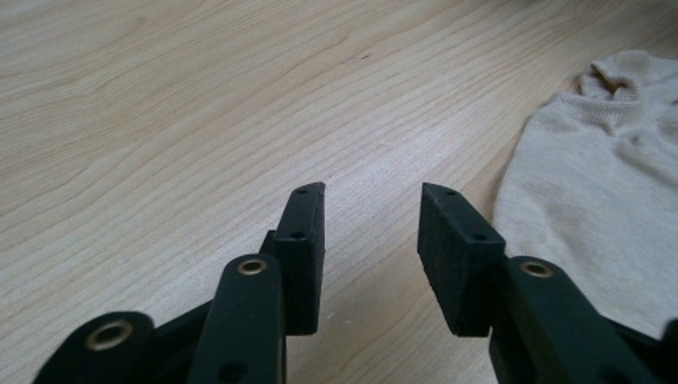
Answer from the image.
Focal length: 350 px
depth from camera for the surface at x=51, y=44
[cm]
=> 20.7 cm.
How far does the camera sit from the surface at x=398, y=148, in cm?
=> 17.0 cm.
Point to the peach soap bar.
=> No peach soap bar in this image.
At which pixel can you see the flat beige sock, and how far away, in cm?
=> x=592, y=199, 15.5 cm
